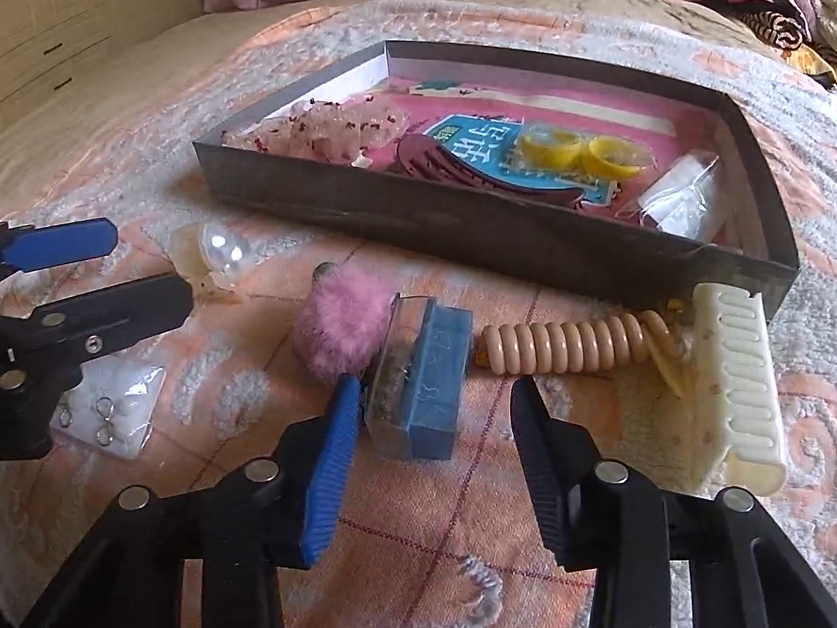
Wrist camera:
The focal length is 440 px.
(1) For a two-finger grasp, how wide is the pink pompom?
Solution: 2.8 centimetres
